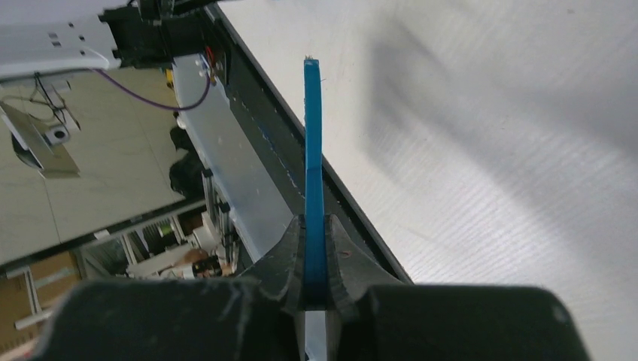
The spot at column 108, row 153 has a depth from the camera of 273.3 cm.
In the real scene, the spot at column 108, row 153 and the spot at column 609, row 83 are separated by 323.3 cm, point to point.
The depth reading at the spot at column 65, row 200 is 247.1 cm.
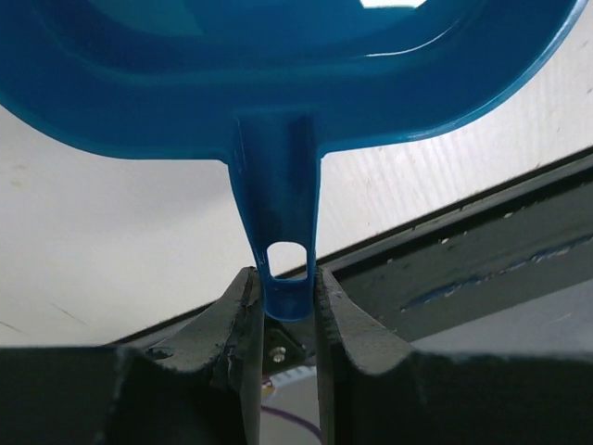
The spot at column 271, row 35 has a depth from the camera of 13.9 cm.
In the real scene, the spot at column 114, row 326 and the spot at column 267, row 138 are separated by 25.2 cm, point to point.
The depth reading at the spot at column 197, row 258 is 25.1 cm.
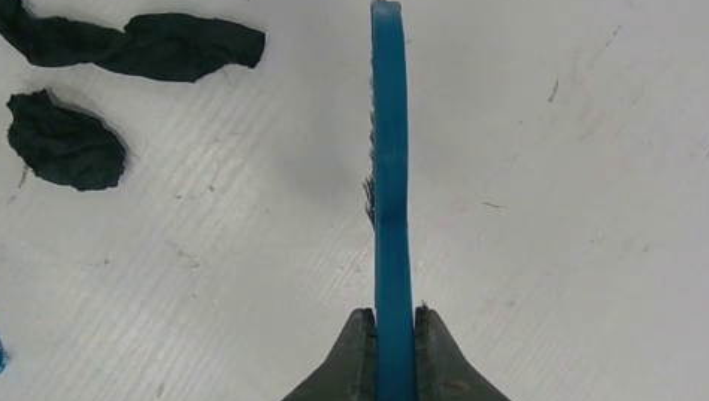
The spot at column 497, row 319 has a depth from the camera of 34.9 cm.
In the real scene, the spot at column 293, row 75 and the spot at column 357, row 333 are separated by 22.3 cm, point to point.
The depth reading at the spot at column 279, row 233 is 33.3 cm.
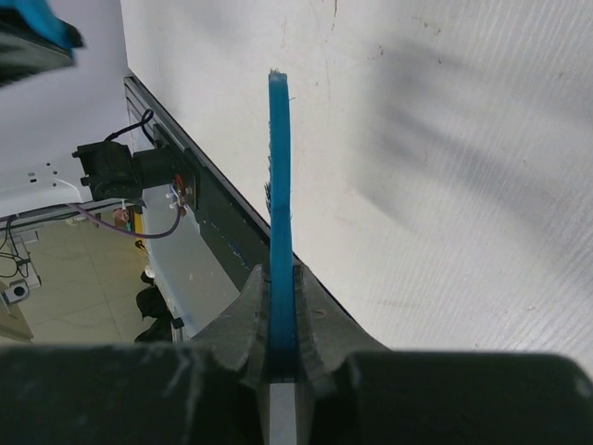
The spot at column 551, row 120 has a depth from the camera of 18.3 cm.
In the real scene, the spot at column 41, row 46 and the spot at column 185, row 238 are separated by 49.2 cm, point to point.
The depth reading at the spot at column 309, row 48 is 31.2 cm.
